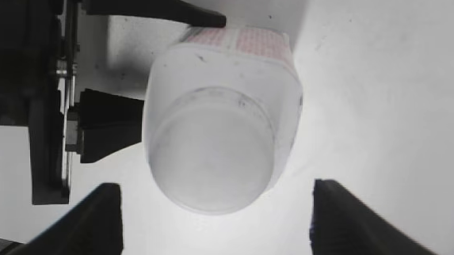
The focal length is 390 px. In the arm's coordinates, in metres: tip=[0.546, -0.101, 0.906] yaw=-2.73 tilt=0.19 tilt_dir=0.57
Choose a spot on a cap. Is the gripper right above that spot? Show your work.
Cap: pixel (209, 150)
Spot straight below the gripper: (218, 206)
Error right in the picture ≈ -0.002 m
Error up in the picture ≈ 0.020 m
Picture right, in the arm's axes = (cos(yaw), sin(yaw)) = (cos(-2.73), sin(-2.73)) = (-0.916, -0.400)
Picture up, in the arm's axes = (-sin(yaw), cos(yaw)) = (0.400, -0.916)
Move = error right * picture right + error up * picture up = -0.002 * (-0.916, -0.400) + 0.020 * (0.400, -0.916) = (0.010, -0.018) m
Target = tip + move = (0.546, -0.101) + (0.010, -0.018) = (0.556, -0.119) m
Distance to move = sqrt(0.010^2 + (-0.018)^2) = 0.021 m
Lined up (within 0.02 m)? 0.021 >= 0.02, so no
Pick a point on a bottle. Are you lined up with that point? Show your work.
Bottle: pixel (284, 96)
Spot straight below the gripper: (218, 206)
Error right in the picture ≈ 0.019 m
Error up in the picture ≈ 0.028 m
Picture right, in the arm's axes = (cos(yaw), sin(yaw)) = (cos(-2.73), sin(-2.73)) = (-0.916, -0.400)
Picture up, in the arm's axes = (-sin(yaw), cos(yaw)) = (0.400, -0.916)
Move = error right * picture right + error up * picture up = 0.019 * (-0.916, -0.400) + 0.028 * (0.400, -0.916) = (-0.006, -0.033) m
Target = tip + move = (0.546, -0.101) + (-0.006, -0.033) = (0.540, -0.134) m
Distance to move = sqrt((-0.006)^2 + (-0.033)^2) = 0.034 m
Lined up (within 0.02 m)? 0.034 >= 0.02, so no
